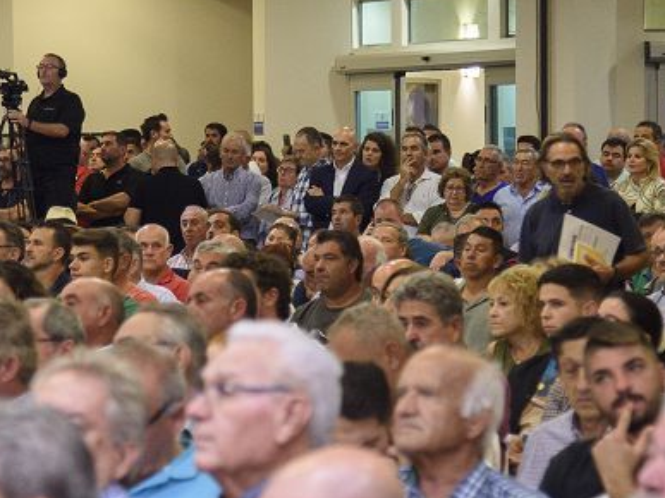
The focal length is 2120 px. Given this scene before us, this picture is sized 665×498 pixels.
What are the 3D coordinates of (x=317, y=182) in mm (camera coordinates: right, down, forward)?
(-118, -501, 16104)

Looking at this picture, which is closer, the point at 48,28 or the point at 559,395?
the point at 559,395

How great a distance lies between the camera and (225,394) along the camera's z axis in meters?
4.11

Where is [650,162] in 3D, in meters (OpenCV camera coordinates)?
(1.84, -0.50, 12.41)

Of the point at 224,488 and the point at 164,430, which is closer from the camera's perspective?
the point at 224,488

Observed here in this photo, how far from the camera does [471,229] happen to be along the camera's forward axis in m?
9.39

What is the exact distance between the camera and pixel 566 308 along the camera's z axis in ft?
24.4

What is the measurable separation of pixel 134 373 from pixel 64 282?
4.95 meters

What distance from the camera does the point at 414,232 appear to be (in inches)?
532

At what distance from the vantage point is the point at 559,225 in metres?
10.9

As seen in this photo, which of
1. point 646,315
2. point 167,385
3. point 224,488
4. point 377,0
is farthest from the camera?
point 377,0

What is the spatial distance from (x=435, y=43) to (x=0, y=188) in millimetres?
7674

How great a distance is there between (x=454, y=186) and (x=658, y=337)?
637 centimetres

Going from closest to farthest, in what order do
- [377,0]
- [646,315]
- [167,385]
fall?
1. [167,385]
2. [646,315]
3. [377,0]

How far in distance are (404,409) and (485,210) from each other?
769 centimetres

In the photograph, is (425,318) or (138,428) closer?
(138,428)

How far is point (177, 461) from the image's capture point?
504cm

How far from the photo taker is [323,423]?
4143mm

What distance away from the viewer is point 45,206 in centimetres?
1448

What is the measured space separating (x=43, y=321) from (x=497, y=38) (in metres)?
14.2

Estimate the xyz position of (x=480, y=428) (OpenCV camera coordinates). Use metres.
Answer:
(0.31, 0.38, 4.53)

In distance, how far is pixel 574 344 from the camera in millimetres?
6158

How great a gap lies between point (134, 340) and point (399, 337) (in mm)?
1220
